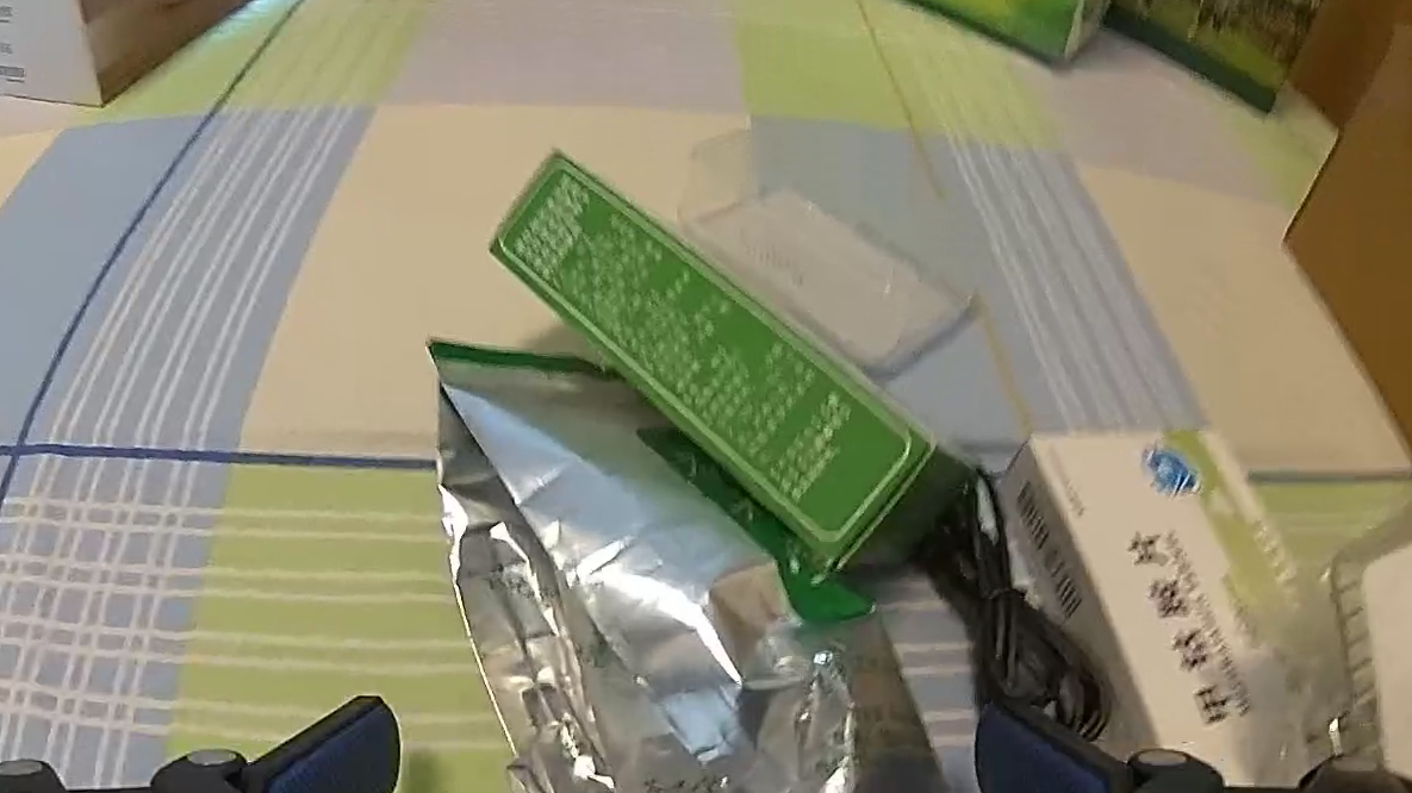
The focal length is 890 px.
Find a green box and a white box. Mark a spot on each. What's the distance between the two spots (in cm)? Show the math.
Green box: pixel (809, 438), depth: about 16.6 cm
White box: pixel (1154, 551), depth: about 19.4 cm
Offset across the image: about 9.2 cm
Depth offset = 19.4 - 16.6 = 2.8 cm
Straight-line distance = sqrt(offset across the image^2 + depth offset^2) = sqrt(9.2^2 + 2.8^2) = 9.6 cm
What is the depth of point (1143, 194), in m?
0.340
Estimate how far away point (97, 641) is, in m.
0.169
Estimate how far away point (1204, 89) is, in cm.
43.8
